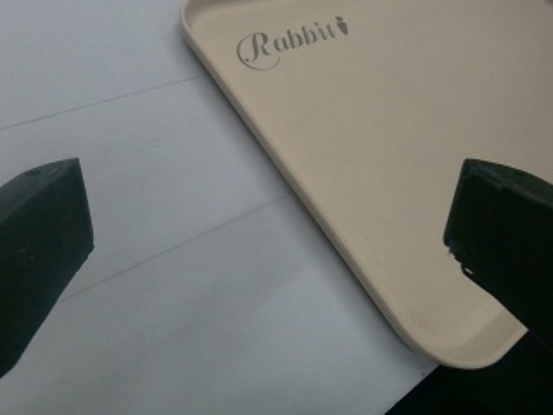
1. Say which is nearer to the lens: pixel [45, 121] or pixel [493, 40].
pixel [45, 121]
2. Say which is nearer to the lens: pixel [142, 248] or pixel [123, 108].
pixel [142, 248]
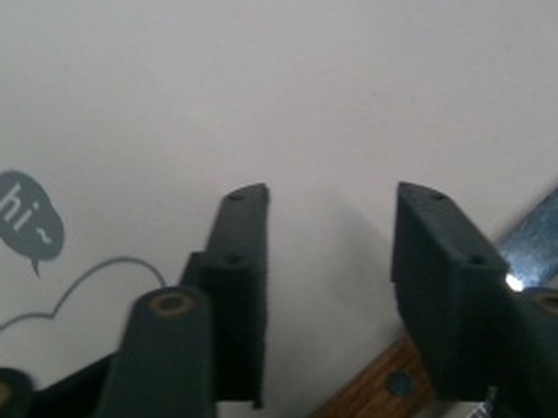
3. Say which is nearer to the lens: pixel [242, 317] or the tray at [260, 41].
pixel [242, 317]
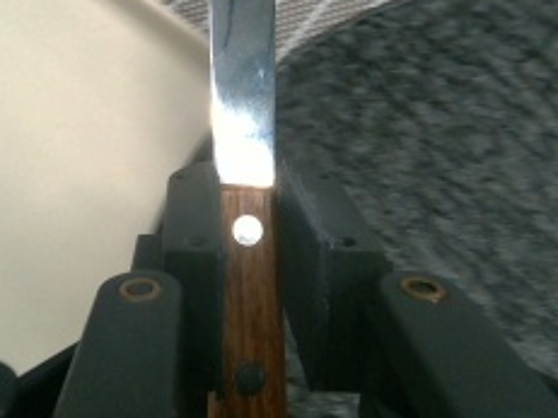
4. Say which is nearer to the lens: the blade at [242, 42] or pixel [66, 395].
pixel [66, 395]
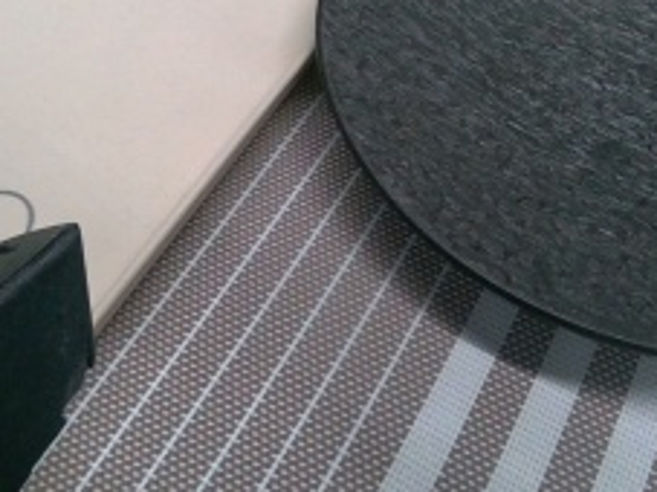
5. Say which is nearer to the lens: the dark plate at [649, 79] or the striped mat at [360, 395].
the striped mat
